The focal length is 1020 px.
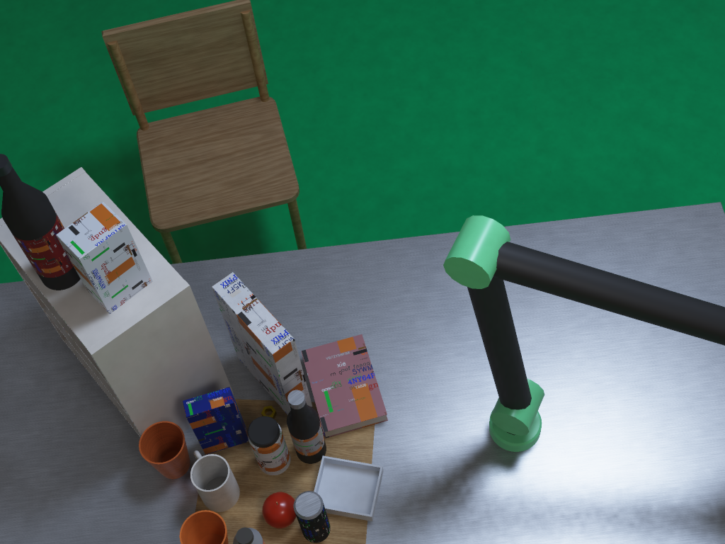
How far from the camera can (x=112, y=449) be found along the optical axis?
2036 mm

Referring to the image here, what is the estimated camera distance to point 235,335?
1993 millimetres

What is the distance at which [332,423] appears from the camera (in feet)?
6.55

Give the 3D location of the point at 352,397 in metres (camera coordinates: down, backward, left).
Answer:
(0.248, -2.027, 0.019)

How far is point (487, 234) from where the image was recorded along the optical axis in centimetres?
152.4

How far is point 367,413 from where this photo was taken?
200.5 cm

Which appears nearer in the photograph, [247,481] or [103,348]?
[103,348]

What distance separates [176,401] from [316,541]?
1.227ft

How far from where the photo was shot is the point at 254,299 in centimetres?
187.0

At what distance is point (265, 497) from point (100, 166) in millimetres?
2044

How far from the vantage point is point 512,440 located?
1.95 m

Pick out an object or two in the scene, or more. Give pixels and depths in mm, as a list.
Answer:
- book [344,386]: 2041 mm
- box [260,341]: 1822 mm

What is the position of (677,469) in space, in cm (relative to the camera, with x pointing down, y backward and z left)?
(37.4, -192.6, -59.5)

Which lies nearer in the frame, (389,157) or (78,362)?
(78,362)

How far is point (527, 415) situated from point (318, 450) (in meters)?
0.40

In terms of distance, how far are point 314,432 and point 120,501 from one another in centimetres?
41.8

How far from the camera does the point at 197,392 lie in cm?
197.9

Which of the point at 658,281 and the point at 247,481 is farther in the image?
the point at 658,281
